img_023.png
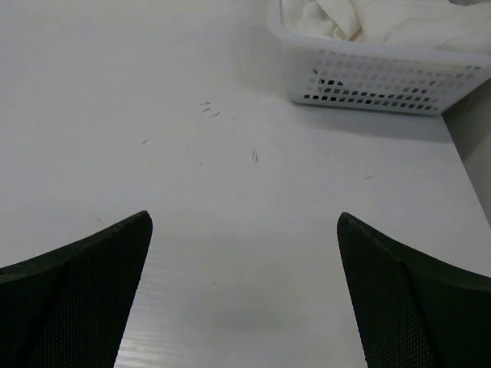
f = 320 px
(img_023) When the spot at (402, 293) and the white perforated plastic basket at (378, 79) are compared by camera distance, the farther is the white perforated plastic basket at (378, 79).
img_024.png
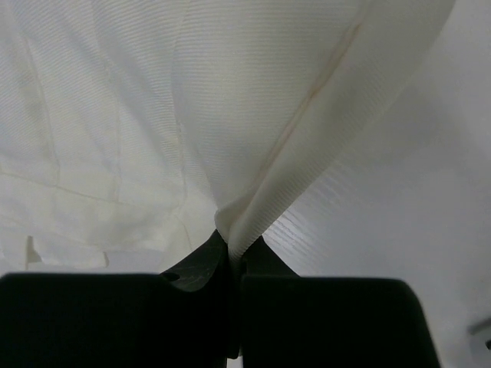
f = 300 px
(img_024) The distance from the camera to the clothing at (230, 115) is 15.1 cm.
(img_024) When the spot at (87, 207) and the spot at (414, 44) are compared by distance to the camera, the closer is the spot at (414, 44).
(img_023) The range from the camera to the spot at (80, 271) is 9.2 cm.
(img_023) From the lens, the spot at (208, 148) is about 33.2 cm away.
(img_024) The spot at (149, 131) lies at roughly 16.2 cm from the camera.
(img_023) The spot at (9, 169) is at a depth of 30.6 cm.
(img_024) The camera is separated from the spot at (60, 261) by 22.0 cm.
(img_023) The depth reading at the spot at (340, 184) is 31.3 cm.
